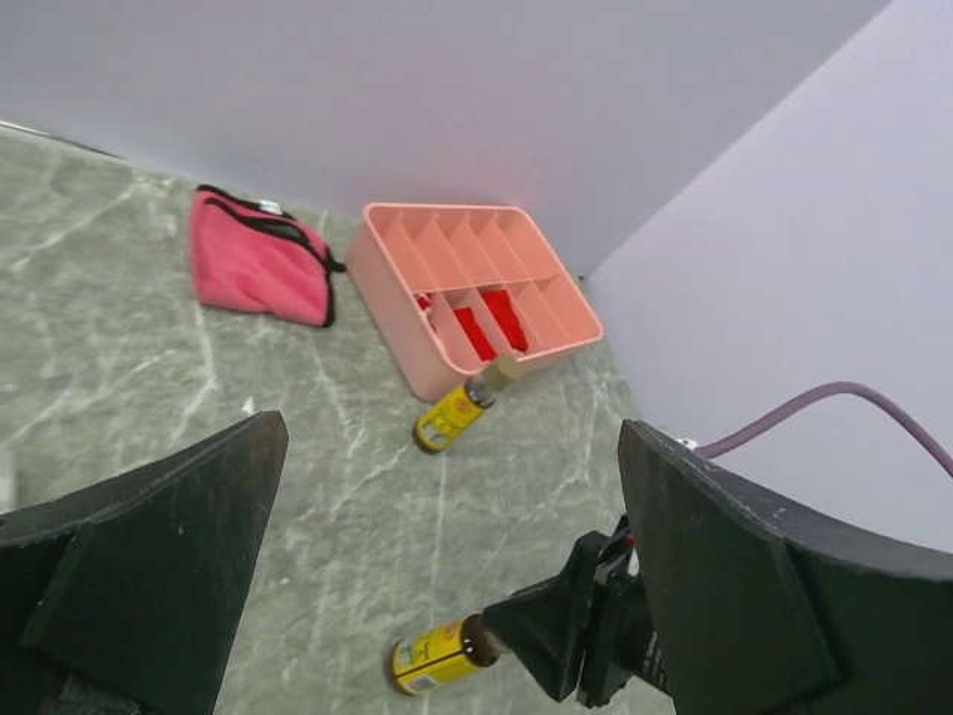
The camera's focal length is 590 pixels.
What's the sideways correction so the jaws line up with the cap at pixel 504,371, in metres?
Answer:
right by 0.030
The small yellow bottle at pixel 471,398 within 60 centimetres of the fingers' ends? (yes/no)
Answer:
yes
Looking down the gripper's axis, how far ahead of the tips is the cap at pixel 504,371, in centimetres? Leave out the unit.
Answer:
25.5
